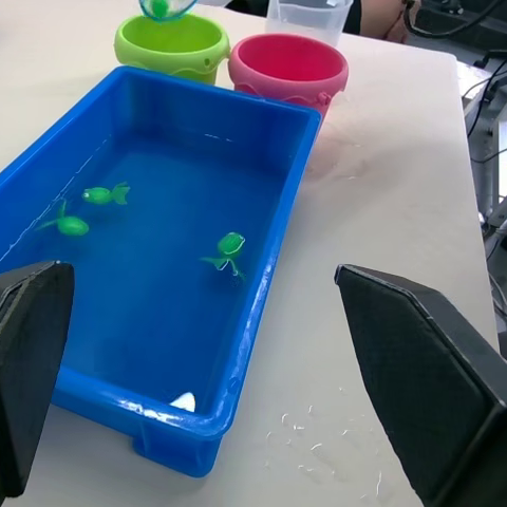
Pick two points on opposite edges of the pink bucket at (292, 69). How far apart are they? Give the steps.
True span ≈ 10.9 cm
Opposite edges: (233, 52), (345, 86)
Span in pixels = √((345 − 233)² + (86 − 52)²) = 117 px
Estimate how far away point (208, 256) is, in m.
0.308
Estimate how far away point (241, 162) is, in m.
0.394
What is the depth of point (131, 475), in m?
0.218
